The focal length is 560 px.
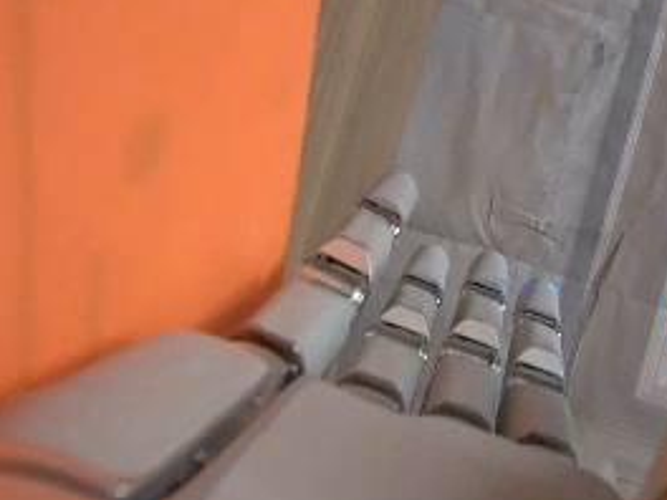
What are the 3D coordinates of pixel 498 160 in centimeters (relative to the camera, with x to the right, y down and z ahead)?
(15.1, -7.6, 49.4)

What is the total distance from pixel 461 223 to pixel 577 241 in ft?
0.346

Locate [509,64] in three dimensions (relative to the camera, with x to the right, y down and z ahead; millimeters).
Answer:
(162, -159, 503)

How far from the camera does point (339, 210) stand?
0.399 metres

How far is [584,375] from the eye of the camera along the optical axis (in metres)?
0.446

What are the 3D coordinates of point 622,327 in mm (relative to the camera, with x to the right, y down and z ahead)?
(251, 62, 442)

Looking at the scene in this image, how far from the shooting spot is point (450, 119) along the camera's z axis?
0.512m

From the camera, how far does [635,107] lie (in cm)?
46.1

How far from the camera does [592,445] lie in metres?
0.438

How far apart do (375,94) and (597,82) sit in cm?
22.1

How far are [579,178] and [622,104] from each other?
0.074 m

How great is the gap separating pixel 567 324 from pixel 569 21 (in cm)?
25.9

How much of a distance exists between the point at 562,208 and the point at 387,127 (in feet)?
0.542

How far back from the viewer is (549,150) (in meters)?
0.481

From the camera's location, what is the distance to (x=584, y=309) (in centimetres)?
45.3

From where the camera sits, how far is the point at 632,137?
45.9 cm

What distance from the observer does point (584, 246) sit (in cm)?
46.0

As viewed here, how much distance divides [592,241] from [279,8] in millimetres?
418
